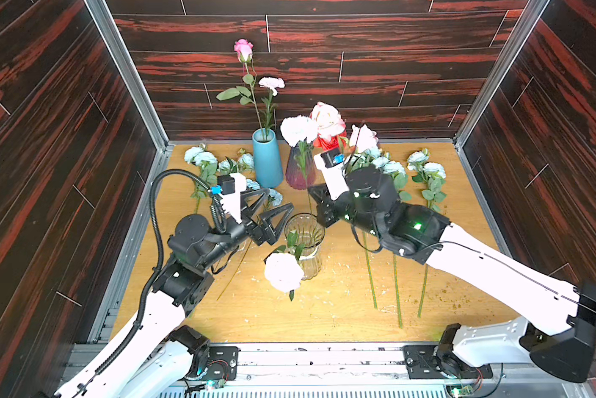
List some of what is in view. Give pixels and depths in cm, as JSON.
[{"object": "pink carnation flower", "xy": [274, 83], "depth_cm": 89.2}, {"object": "pink rose bud stem", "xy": [244, 48], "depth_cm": 86.0}]
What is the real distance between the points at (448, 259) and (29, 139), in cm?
82.4
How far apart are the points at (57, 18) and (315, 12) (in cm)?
63.1
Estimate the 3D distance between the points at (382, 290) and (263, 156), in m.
0.521
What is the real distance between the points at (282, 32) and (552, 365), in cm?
91.5
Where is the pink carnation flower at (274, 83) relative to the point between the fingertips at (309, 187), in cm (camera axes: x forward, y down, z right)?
20.8, -28.9, -9.1
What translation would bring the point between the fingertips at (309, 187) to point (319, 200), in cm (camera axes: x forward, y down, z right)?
-10.6, 1.8, 1.4
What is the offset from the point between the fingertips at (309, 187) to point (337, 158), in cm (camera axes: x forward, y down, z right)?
-12.3, -5.8, 4.6
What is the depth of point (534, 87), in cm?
86.8
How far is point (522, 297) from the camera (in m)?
0.423
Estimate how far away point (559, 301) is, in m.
0.407
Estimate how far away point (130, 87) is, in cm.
102.8
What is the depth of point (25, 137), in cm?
63.7
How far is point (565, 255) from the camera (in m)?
0.772
